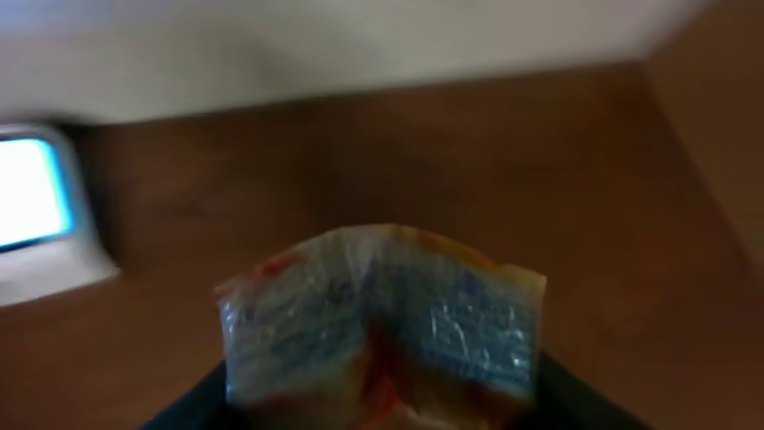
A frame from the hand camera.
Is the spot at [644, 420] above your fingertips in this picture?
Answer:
no
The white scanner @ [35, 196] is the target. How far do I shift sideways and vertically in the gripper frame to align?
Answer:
10.3 inches left and 1.5 inches down
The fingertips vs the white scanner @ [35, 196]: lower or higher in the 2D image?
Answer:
lower
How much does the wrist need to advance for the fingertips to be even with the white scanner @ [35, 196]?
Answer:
7.7 inches
